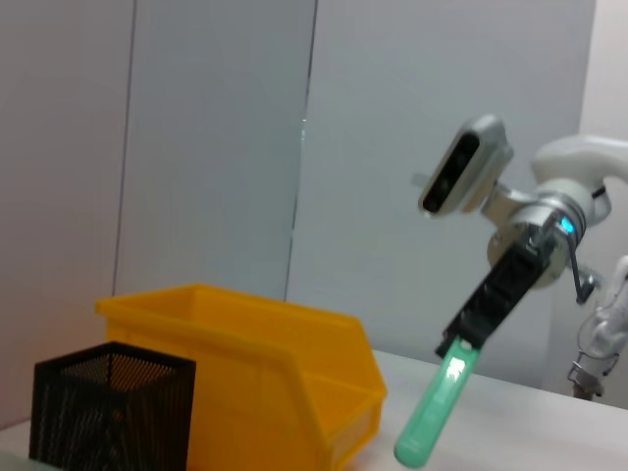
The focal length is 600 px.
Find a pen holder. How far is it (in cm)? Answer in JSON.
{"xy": [107, 411], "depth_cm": 34.4}
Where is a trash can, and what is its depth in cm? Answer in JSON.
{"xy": [264, 373], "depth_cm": 43.4}
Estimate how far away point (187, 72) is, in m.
0.672
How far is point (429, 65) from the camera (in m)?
0.889
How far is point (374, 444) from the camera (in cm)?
57.4
